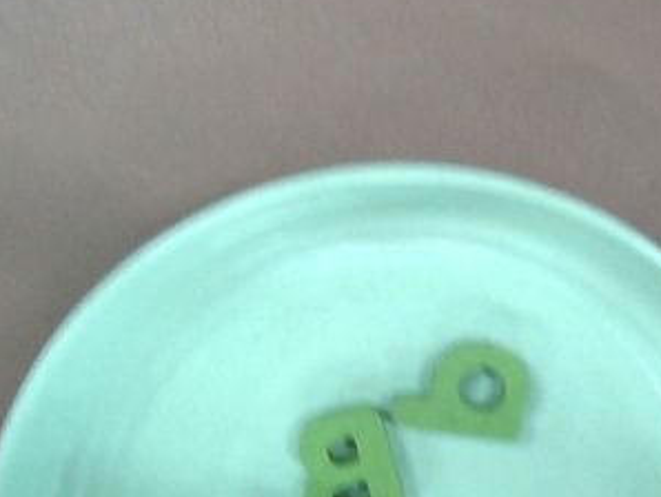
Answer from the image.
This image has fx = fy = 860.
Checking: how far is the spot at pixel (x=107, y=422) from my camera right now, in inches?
about 8.3 in
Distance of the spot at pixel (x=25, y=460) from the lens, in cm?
about 20.3 cm
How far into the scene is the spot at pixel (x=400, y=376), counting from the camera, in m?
about 0.215 m
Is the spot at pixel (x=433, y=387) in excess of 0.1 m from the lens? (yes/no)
yes
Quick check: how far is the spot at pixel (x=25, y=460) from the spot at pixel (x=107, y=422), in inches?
about 0.8 in
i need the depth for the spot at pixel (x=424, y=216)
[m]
about 0.201 m
